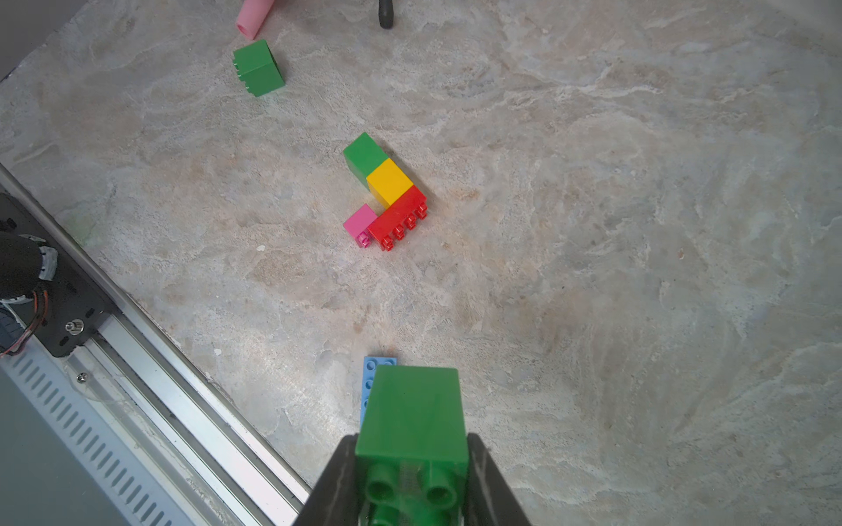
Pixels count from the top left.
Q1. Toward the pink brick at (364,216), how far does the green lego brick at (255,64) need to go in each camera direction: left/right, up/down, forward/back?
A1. 13.2 centimeters right / 17.3 centimeters down / 4.4 centimeters back

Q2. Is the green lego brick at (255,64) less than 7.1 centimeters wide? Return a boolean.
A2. true

